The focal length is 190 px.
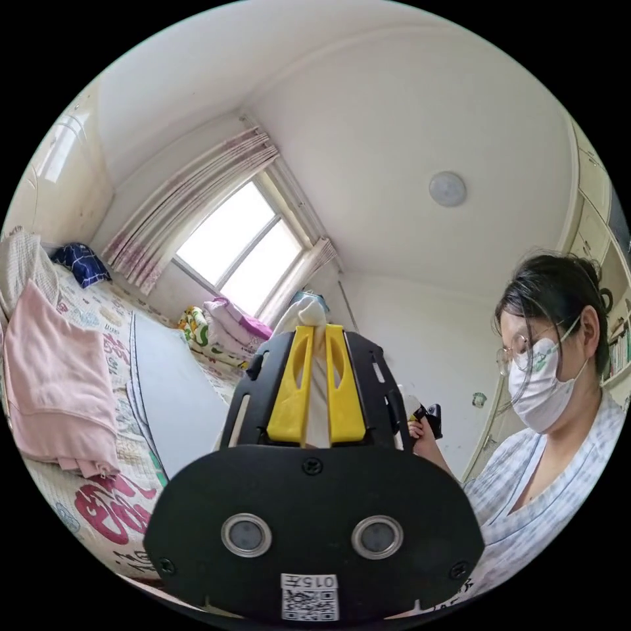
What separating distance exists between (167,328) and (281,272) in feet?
9.121

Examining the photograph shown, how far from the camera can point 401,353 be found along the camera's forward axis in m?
3.602

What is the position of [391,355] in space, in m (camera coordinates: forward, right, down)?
(3.675, 1.572, 0.684)

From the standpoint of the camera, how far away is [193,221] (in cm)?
202.8

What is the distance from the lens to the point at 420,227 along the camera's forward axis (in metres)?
2.896

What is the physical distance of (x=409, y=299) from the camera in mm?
4123

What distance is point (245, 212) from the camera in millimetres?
2998

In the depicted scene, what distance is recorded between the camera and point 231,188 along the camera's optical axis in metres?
2.279

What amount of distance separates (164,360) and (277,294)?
9.857ft

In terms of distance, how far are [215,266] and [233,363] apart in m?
1.772

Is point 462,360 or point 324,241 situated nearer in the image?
point 462,360

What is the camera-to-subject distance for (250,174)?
2.415 m

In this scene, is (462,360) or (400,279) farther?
(400,279)

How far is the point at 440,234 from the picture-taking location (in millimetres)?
2767

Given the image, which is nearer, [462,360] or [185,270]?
[185,270]

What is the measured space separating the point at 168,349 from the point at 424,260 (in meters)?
4.564

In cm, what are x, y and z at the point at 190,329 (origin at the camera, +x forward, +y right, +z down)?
(197.8, -154.9, 8.6)

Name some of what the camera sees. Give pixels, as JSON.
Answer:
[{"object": "folded pink garment", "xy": [56, 382]}, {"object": "patterned quilt", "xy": [98, 513]}]
